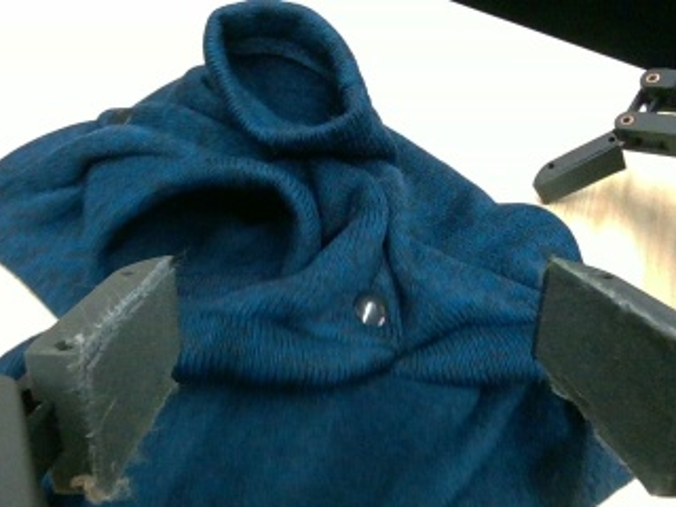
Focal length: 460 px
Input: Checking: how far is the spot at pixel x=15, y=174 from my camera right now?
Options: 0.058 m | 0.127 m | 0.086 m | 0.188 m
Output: 0.188 m
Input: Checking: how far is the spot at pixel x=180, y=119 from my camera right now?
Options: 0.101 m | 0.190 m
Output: 0.190 m
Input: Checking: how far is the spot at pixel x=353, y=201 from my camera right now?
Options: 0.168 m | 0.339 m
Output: 0.168 m
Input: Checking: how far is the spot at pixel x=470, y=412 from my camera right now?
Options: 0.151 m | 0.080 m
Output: 0.151 m
